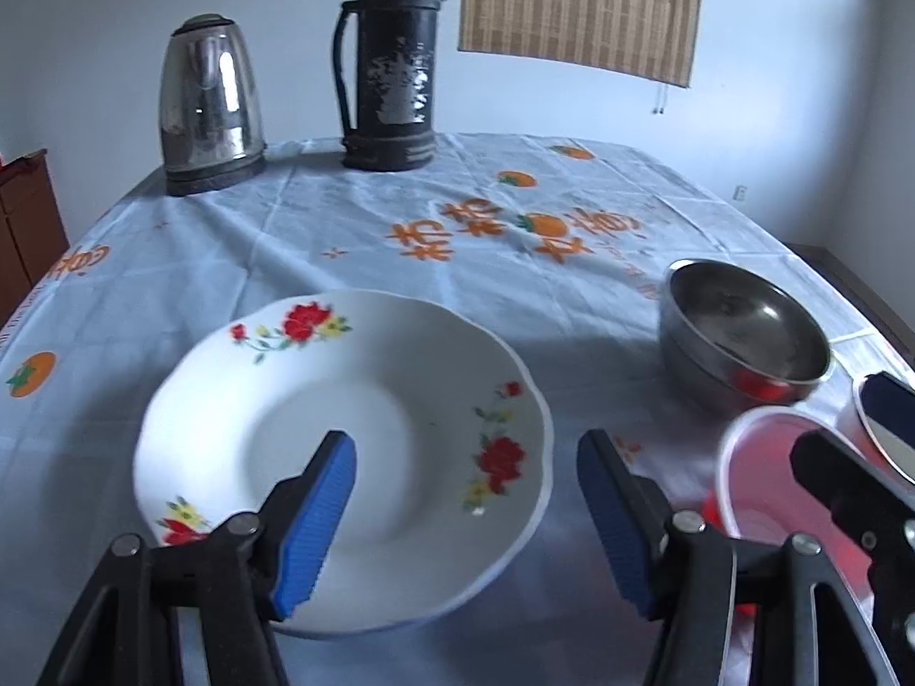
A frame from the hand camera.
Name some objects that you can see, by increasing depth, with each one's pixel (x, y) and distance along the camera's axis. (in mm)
white floral plate: [451, 431], 196 mm
stainless steel bowl: [733, 339], 249 mm
silver electric kettle: [211, 131], 456 mm

